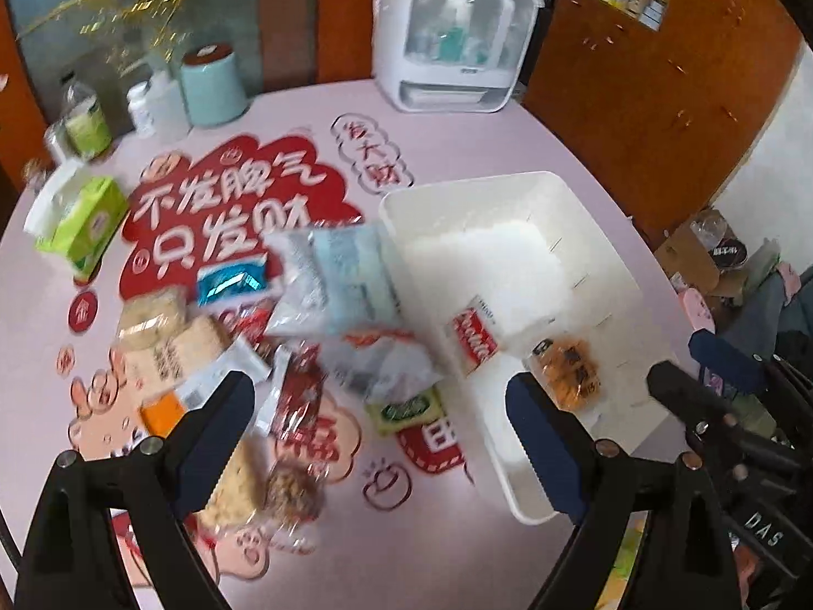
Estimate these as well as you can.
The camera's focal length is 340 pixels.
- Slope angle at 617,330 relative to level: 87°
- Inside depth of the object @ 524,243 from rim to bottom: 3.3 inches
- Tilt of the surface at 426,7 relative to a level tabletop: 79°
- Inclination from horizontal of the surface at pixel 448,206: 85°
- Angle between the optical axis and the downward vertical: 29°
